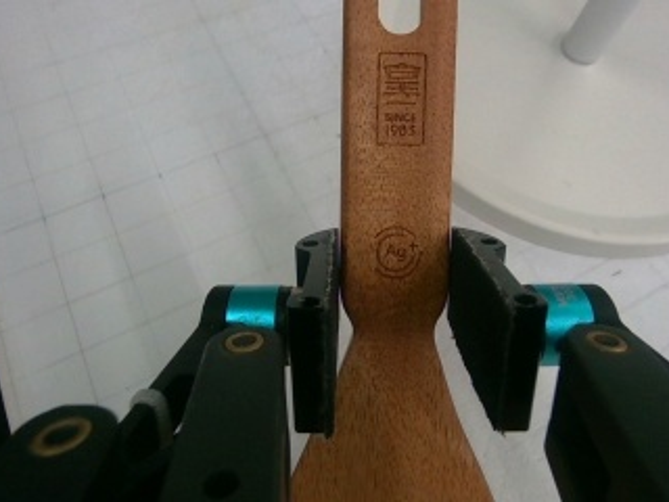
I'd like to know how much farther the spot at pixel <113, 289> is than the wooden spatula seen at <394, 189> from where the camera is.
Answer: 0.085 m.
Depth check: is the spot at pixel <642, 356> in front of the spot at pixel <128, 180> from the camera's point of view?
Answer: Yes.
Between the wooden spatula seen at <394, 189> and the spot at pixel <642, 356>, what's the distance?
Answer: 0.049 m.
